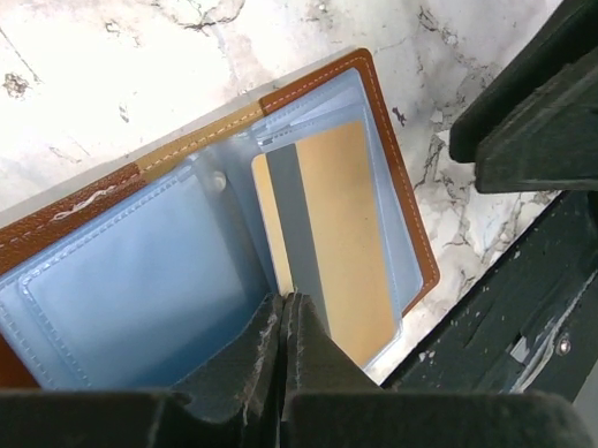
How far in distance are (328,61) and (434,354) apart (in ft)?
0.444

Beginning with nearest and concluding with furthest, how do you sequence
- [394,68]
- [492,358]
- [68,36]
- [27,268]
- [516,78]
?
[27,268], [68,36], [516,78], [394,68], [492,358]

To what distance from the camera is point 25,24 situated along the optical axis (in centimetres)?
12.0

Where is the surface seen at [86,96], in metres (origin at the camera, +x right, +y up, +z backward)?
(-0.054, 0.032, -0.129)

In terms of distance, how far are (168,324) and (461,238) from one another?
6.10 inches

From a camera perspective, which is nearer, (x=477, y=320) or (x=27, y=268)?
(x=27, y=268)

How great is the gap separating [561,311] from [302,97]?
9.10 inches

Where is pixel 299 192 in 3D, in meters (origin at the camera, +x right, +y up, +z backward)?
(0.000, 0.009, -0.149)

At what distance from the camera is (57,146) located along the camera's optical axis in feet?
0.409

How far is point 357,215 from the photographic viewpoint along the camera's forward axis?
0.169 metres

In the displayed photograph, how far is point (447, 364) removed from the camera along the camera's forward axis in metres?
0.231

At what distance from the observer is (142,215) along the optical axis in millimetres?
123

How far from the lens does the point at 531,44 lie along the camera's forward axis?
15.3 centimetres

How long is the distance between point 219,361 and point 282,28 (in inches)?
4.64

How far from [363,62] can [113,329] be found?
0.421ft

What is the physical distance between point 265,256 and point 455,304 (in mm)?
127

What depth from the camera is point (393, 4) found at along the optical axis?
0.662ft

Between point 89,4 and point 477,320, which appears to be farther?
point 477,320

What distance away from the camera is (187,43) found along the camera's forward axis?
0.146m

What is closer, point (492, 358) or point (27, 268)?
point (27, 268)

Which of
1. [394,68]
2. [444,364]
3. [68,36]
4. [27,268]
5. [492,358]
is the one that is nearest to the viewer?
[27,268]

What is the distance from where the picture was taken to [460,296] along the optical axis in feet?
0.771

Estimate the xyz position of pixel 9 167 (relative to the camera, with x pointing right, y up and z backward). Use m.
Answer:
(-0.067, 0.013, -0.118)
